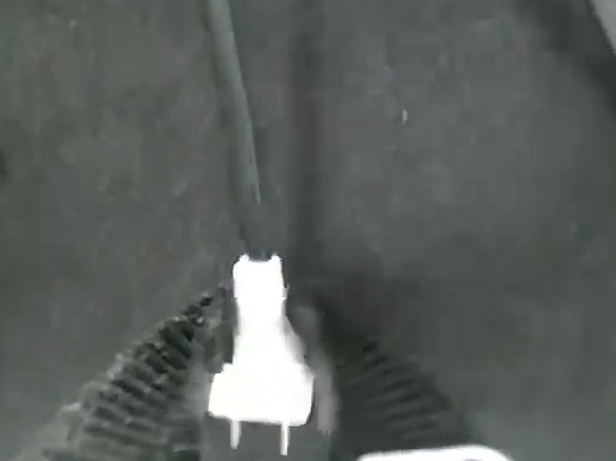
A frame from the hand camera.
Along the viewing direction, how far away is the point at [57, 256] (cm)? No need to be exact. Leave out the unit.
13
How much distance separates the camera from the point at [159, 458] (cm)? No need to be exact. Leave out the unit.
8
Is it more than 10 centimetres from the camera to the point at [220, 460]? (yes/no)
Yes.
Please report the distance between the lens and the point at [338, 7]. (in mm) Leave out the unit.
113
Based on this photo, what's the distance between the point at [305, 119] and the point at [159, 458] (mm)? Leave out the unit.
75
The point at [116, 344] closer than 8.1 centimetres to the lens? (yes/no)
No.
